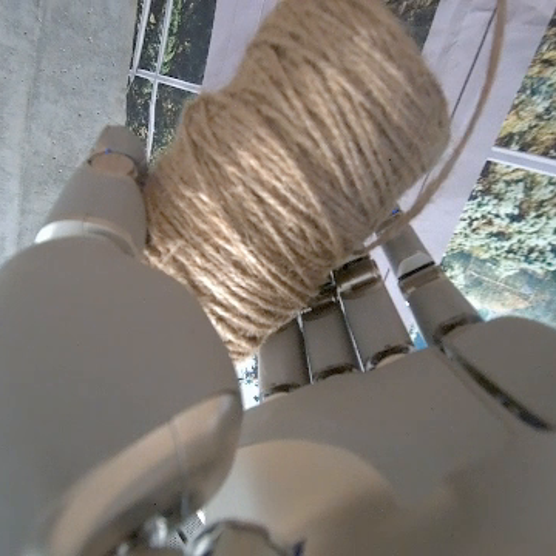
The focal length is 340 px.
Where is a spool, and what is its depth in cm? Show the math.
Location: (297, 155)
Edge pixels: (210, 91), (368, 234)
Size in the image = √((368 - 210)² + (234 - 91)²) = 213 px
Real size ≈ 5.7 cm
Distance = focal length · real size / size in the image = 340 · 5.7 / 213 = 9.1 cm
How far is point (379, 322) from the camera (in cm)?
10.5
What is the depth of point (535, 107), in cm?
30.1
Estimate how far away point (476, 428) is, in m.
0.056
